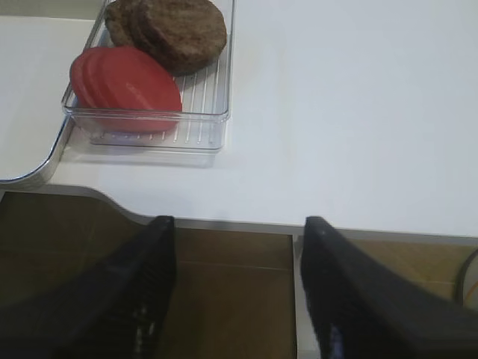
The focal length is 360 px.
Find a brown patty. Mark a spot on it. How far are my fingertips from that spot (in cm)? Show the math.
Where the fingertips would meet: at (239, 243), depth ≈ 12.2 cm
Brown patty: at (184, 30), depth ≈ 36.1 cm
Ahead = object depth - fingertip depth = 36.1 - 12.2 = 23.9 cm
Right of the fingertips ≈ -5.5 cm
Down from the fingertips ≈ -16.1 cm
Straight-line distance = √(ahead² + right² + down²) = √(23.9² + (-5.5)² + (-16.1)²) = 29.3 cm
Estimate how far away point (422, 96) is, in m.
0.39
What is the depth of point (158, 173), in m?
0.32
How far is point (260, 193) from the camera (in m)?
0.31
